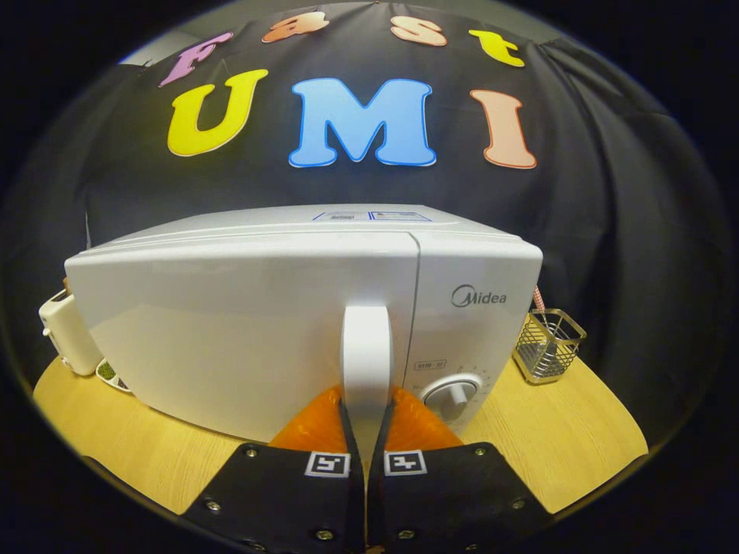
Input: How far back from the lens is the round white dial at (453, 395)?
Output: 0.131 m
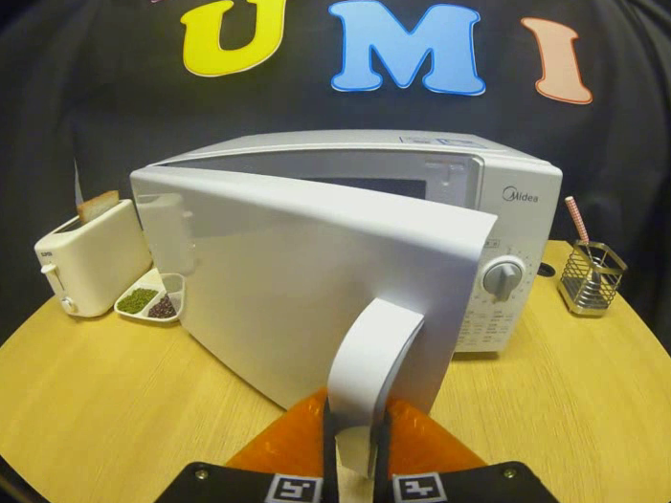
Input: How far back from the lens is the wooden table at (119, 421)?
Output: 0.244 m
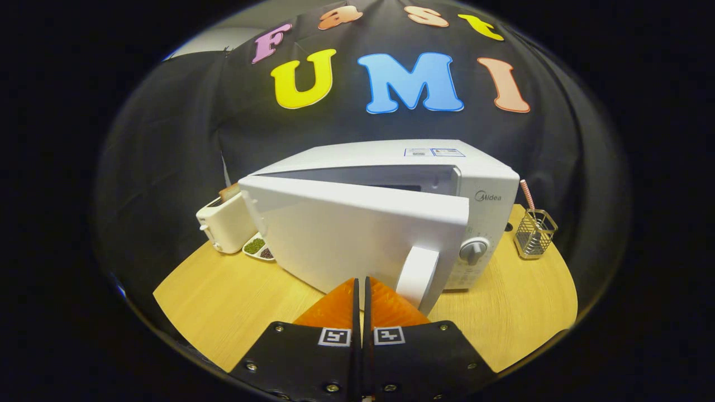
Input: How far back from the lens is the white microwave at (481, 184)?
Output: 0.150 m
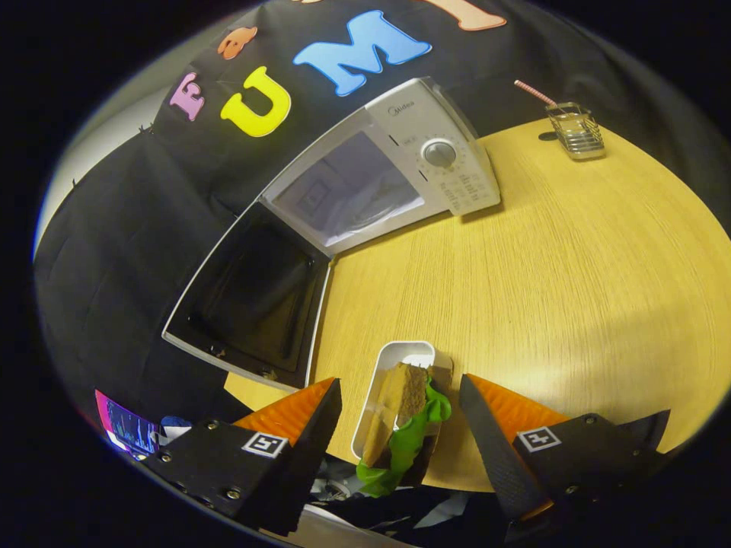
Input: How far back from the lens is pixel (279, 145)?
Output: 0.789 m
